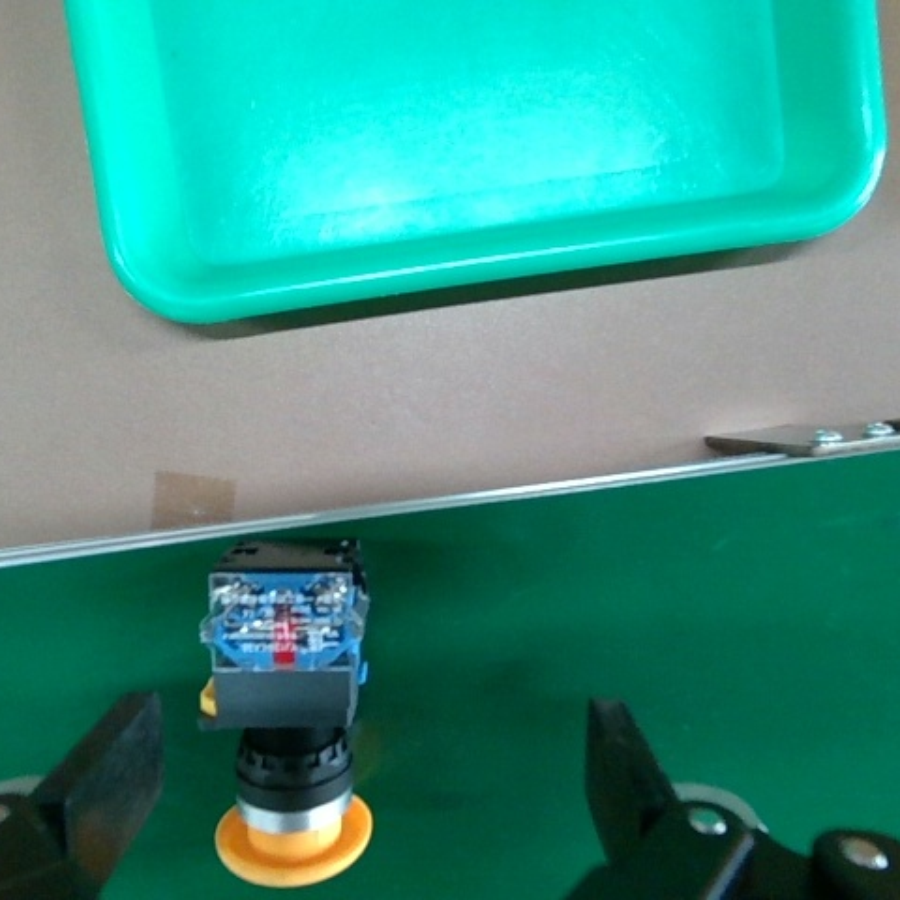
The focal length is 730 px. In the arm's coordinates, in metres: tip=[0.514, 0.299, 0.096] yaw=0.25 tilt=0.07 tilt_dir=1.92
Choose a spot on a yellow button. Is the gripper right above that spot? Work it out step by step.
Yellow button: pixel (285, 705)
Spot straight below the gripper: (388, 668)
Offset right in the image ≈ -0.020 m
Offset up in the image ≈ 0.008 m (as if seen from straight overhead; perspective puts the point's pixel below the landing spot)
Image right, in the arm's axes = (cos(yaw), sin(yaw)) = (cos(0.25), sin(0.25)) = (0.969, 0.247)
Image up, in the arm's axes = (-sin(yaw), cos(yaw)) = (-0.247, 0.969)
Move = offset right × image right + offset up × image up = -0.020 × (0.969, 0.247) + 0.008 × (-0.247, 0.969) = (-0.021, 0.003) m
Goal = tip + move = (0.514, 0.299) + (-0.021, 0.003) = (0.493, 0.302) m
Distance to move = √((-0.021)² + 0.003²) = 0.021 m
Lined up (within 0.02 m)? 0.021 ≥ 0.02, so no
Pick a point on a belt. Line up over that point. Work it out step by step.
Belt: pixel (726, 617)
Spot straight below the gripper: (388, 668)
Offset right in the image ≈ 0.091 m
Offset up in the image ≈ 0.013 m
Image right, in the arm's axes = (cos(yaw), sin(yaw)) = (cos(0.25), sin(0.25)) = (0.969, 0.247)
Image up, in the arm's axes = (-sin(yaw), cos(yaw)) = (-0.247, 0.969)
Move = offset right × image right + offset up × image up = 0.091 × (0.969, 0.247) + 0.013 × (-0.247, 0.969) = (0.085, 0.035) m
Goal = tip + move = (0.514, 0.299) + (0.085, 0.035) = (0.599, 0.334) m
Distance to move = √(0.085² + 0.035²) = 0.092 m
Lined up before moving (within 0.02 m)? 0.092 ≥ 0.02, so no
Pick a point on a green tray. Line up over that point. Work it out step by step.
Green tray: pixel (480, 150)
Spot straight below the gripper: (388, 668)
Offset right in the image ≈ 0.031 m
Offset up in the image ≈ 0.161 m
Image right, in the arm's axes = (cos(yaw), sin(yaw)) = (cos(0.25), sin(0.25)) = (0.969, 0.247)
Image up, in the arm's axes = (-sin(yaw), cos(yaw)) = (-0.247, 0.969)
Move = offset right × image right + offset up × image up = 0.031 × (0.969, 0.247) + 0.161 × (-0.247, 0.969) = (-0.010, 0.164) m
Goal = tip + move = (0.514, 0.299) + (-0.010, 0.164) = (0.504, 0.463) m
Distance to move = √((-0.010)² + 0.164²) = 0.164 m
Lined up before moving (within 0.02 m)? 0.164 ≥ 0.02, so no
